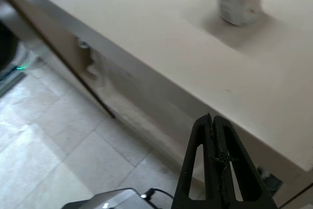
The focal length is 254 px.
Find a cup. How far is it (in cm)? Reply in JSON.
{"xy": [239, 11], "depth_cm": 26.7}
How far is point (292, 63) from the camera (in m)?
0.264
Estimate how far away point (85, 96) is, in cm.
150.0
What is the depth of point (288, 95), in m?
0.250
